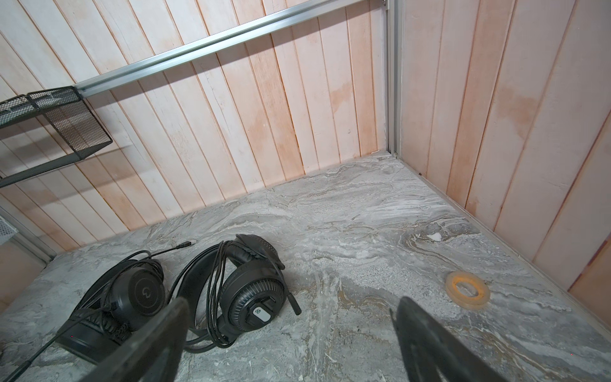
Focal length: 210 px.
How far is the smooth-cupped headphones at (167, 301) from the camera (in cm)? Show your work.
Physical span ≈ 34.6 cm
Edge pixels: (66, 321), (284, 279)
Span in the image = sqrt((284 - 66)^2 + (321 - 279)^2) = 222 px
Distance = focal length * physical span / span in the image = 210 * 34.6 / 222 = 32.7 cm
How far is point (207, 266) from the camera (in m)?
0.399
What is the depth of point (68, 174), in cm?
62.7
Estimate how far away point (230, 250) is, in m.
0.352
